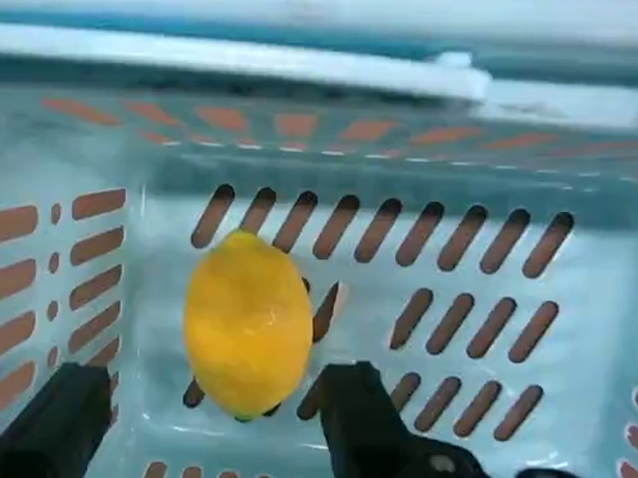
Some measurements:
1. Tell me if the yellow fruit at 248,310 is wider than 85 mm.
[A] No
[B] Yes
[A] No
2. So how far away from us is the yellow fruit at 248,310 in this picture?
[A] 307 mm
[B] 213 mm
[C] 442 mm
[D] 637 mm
[B] 213 mm
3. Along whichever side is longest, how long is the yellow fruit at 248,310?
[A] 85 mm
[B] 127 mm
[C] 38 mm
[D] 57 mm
[A] 85 mm
